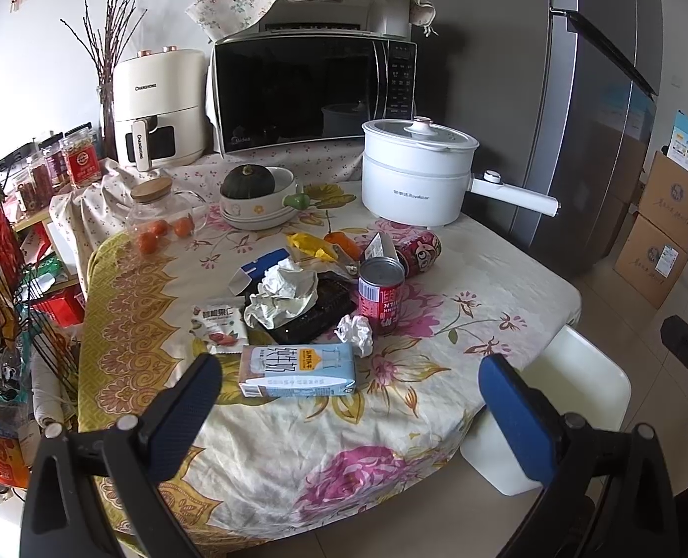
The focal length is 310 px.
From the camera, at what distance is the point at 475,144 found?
19.53 inches

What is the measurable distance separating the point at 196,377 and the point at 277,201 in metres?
0.470

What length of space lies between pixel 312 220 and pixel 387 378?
0.360 metres

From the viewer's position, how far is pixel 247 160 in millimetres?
630

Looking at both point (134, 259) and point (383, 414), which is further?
point (134, 259)

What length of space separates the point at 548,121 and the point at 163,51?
872 mm

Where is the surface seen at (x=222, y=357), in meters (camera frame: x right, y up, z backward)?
(-0.146, -0.096, -0.339)

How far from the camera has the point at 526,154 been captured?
55.1cm

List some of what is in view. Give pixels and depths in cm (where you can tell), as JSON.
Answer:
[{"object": "wire rack", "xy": [5, 276]}, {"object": "small crumpled tissue", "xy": [355, 333], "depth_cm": 33.0}, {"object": "microwave", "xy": [312, 92], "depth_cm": 54.8}, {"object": "air fryer", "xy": [156, 107], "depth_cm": 49.7}, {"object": "white electric pot", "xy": [414, 171], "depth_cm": 49.4}, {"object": "black tray", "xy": [312, 316], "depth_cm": 35.8}]

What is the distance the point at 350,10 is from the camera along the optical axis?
495mm

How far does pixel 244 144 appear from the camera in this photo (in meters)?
0.566

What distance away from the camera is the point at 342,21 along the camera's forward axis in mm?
514

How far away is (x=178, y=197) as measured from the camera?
1.562 feet

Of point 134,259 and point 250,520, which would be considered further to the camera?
point 134,259

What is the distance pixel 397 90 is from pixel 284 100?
26.2 cm

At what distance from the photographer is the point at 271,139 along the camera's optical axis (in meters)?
0.584

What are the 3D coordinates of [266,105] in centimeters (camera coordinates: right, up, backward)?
(-15.9, 35.0, -53.1)

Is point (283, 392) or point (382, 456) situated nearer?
point (382, 456)
